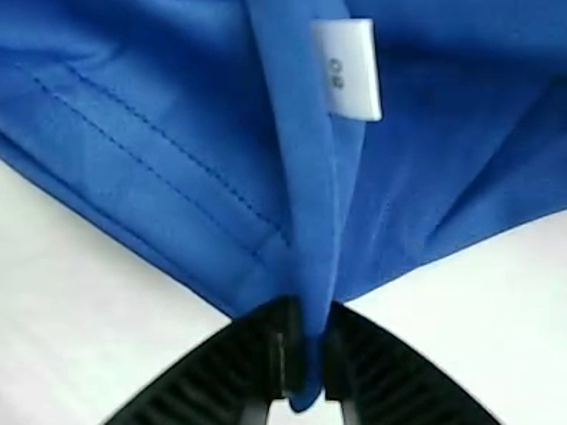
1. Distance of the spot at pixel (62,385) from the lens?
19.7 centimeters
2. How far is the spot at pixel (62,385) located from the spot at pixel (380,182)?
11.3 centimeters
3. Which of these is closer to the viewer: the spot at pixel (513,129) or the spot at pixel (155,395)?
the spot at pixel (155,395)
4. How far is the spot at pixel (236,10) from where the picture was taken?
14.4 centimeters
5. Could you estimate how far the spot at pixel (380,182) is from the camera?
15.7 centimeters
6. Tell me the distance from the camera to the spot at pixel (92,142).
16.0 centimeters
